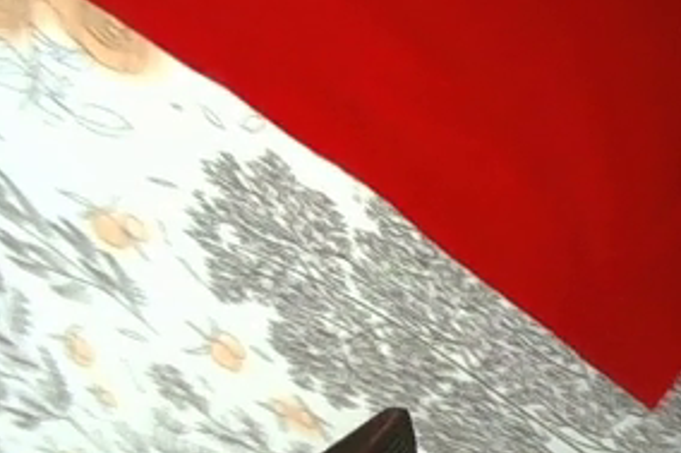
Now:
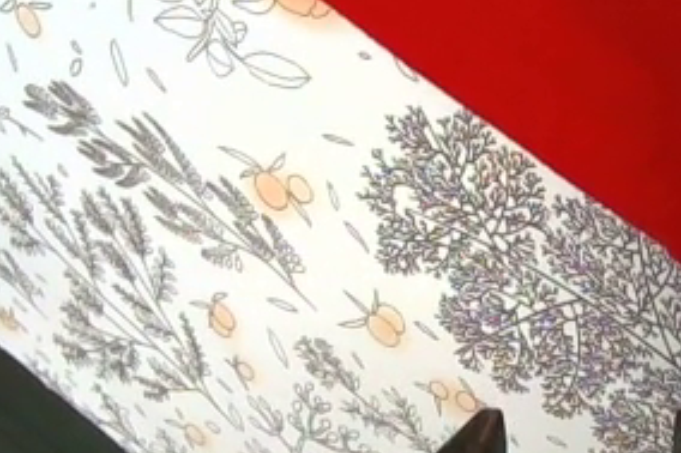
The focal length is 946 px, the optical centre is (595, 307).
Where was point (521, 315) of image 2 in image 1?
[342, 338]
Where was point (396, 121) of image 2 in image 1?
[211, 165]
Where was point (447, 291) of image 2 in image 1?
[275, 318]
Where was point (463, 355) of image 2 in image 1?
[297, 376]
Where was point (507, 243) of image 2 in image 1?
[321, 273]
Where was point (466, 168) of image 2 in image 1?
[278, 207]
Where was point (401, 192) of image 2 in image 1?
[224, 229]
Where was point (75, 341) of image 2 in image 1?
out of view
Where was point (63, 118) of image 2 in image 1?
out of view
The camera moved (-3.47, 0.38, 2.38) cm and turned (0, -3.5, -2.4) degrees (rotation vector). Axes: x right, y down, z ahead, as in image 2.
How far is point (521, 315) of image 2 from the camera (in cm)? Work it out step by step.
Match in image 1: (342, 338)
Lens distortion: small
Corrected for the turn = (342, 338) rotated by (0, 3.5, 2.4) degrees = (402, 328)
Disparity in x = 402 - 521 = -119 px
Pixels from centre = 402 - 595 = -193 px
Depth = (focal length * move right - pixels from centre * move ahead) / disparity = (946 * (-3.47) - (-193) * 2.38) / (-119) = (-3282.62 - (-459.34)) / (-119) = -2823.28 / (-119) = 23.7 cm
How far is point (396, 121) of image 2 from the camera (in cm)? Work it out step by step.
Match in image 1: (211, 165)
Lens distortion: small
Corrected for the turn = (211, 165) rotated by (0, 3.5, 2.4) degrees = (283, 154)
Disparity in x = 283 - 396 = -113 px
Pixels from centre = 283 - 595 = -312 px
Depth = (focal length * move right - pixels from centre * move ahead) / disparity = (946 * (-3.47) - (-312) * 2.38) / (-113) = (-3282.62 - (-742.56)) / (-113) = -2540.06 / (-113) = 22.5 cm
